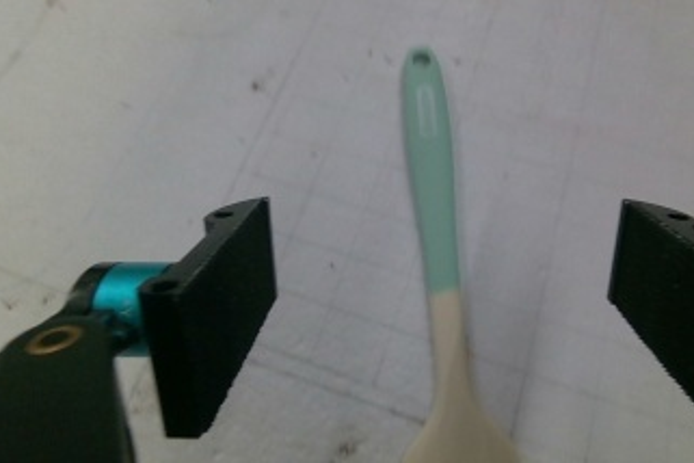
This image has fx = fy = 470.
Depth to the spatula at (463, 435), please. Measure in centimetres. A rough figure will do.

Depth: 15 centimetres.

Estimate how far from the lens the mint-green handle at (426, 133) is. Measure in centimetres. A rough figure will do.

19 centimetres from the camera.

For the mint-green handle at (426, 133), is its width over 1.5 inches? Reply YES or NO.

NO

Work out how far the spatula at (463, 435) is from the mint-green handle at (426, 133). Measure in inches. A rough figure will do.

I'd say 4 inches.

